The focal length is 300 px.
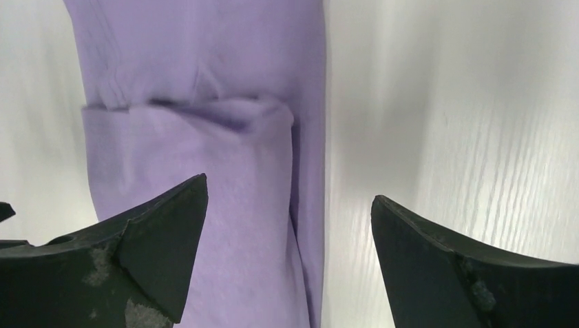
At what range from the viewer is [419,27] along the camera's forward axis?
166 millimetres

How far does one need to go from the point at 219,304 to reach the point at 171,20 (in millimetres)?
238

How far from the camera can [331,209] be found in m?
0.207

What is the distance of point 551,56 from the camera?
0.147 metres

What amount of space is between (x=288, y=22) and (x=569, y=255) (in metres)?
0.212

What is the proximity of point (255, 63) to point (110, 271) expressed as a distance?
0.167 meters

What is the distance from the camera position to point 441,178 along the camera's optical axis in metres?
0.177

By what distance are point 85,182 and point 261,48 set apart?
9.21 inches

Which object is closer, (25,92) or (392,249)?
(392,249)

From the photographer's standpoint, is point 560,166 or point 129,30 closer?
point 560,166

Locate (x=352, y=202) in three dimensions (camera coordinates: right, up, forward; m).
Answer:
(0.042, -0.026, 0.200)

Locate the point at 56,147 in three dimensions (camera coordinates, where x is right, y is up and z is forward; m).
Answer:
(-0.243, 0.017, 0.308)

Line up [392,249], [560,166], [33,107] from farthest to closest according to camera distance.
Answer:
[33,107], [560,166], [392,249]

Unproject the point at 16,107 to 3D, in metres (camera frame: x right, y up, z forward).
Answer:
(-0.294, 0.061, 0.321)

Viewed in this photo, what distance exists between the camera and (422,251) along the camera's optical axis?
9.0 centimetres

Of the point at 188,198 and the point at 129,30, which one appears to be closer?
the point at 188,198

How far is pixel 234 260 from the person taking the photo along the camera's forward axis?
0.809ft

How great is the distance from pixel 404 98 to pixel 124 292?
166 millimetres

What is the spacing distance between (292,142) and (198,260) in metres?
0.140

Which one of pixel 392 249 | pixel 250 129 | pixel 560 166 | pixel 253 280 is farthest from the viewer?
pixel 253 280

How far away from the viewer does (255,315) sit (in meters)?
0.250

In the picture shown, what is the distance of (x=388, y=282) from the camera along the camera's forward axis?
0.398ft

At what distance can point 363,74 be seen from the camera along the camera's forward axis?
182 millimetres
